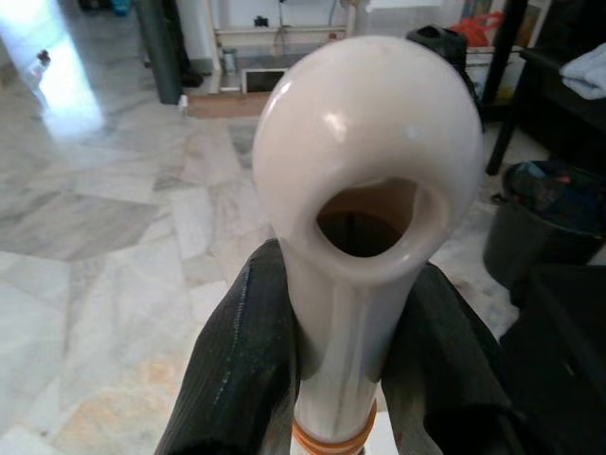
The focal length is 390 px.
### Pixel (48, 258) is how far from the camera, in cm?
107.1

### In the actual world, pixel (278, 321) is how far from pixel (48, 258), in cm?
124.0

### distance camera pixel (330, 334)
(Unit: cm)
6.5

### In the actual world, pixel (487, 237) is how far from pixel (143, 257), in cm?
102.2

### Pixel (56, 427) or pixel (143, 257), which one's closer?
pixel (56, 427)

